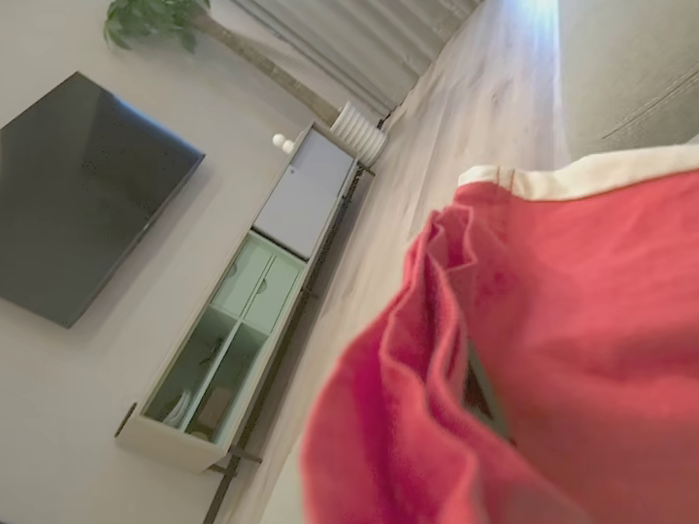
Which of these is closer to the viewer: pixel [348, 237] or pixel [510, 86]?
pixel [510, 86]
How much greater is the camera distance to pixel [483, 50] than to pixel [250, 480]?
0.48 metres
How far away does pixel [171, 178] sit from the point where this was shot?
2.70 metres
